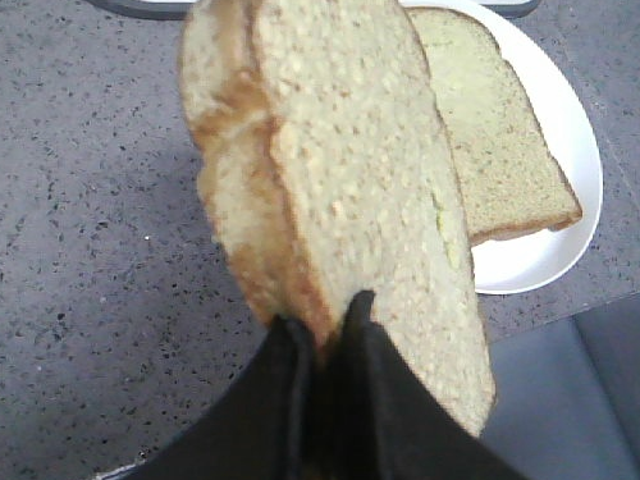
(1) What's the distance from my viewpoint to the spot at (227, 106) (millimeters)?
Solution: The spot at (227, 106) sits about 108 millimeters away.
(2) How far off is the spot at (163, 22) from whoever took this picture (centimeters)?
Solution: It's roughly 31.4 centimeters from the lens.
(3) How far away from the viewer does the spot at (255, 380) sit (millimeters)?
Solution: Estimated at 91 millimeters.
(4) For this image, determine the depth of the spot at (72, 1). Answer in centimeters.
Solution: The camera is 29.9 centimeters from the spot at (72, 1).
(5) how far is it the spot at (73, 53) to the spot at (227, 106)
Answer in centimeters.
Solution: Around 21.5 centimeters, point to point.
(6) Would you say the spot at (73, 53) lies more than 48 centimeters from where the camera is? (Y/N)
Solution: N.
